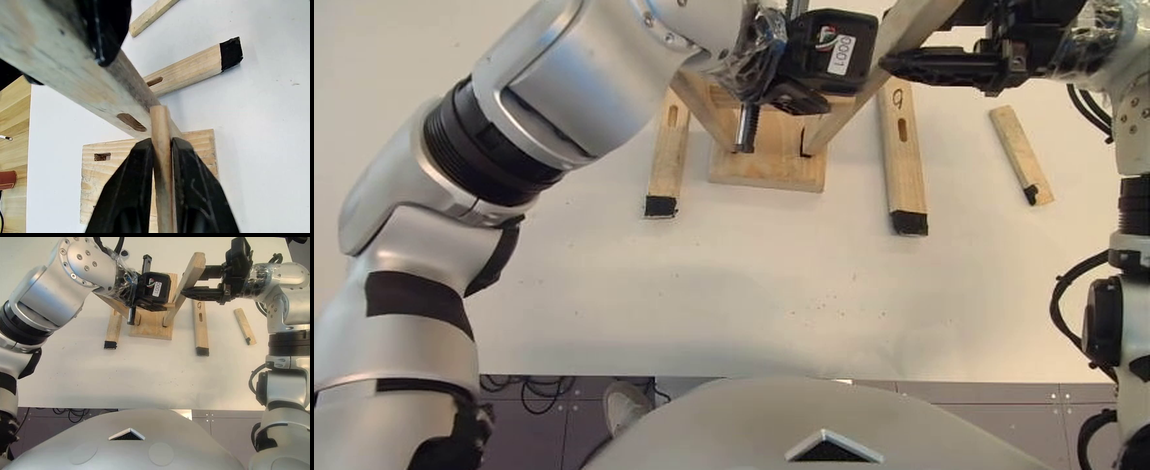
If you stretched a string from the leg at (73, 68) straight to the round crossbar at (161, 123), how long would it be, in millimetres? Format: JSON
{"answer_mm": 53}
If you stretched a string from the point at (30, 109) straight to the point at (149, 104), how long would it be, in millimetres? Format: JSON
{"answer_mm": 449}
If you stretched a string from the point at (202, 163) straight to the point at (151, 137), how long would it be, in millimetres? Format: JSON
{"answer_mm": 36}
If you stretched a string from the point at (190, 150) straight to the point at (185, 156), how long would it be, in millimetres? Format: JSON
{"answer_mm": 5}
What's the range from the camera to the leg at (73, 68), in millimetres? Format: JSON
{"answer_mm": 65}
Work out which of the point at (185, 156) and the point at (149, 104) is closer to the camera. Format: JSON
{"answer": "point at (185, 156)"}
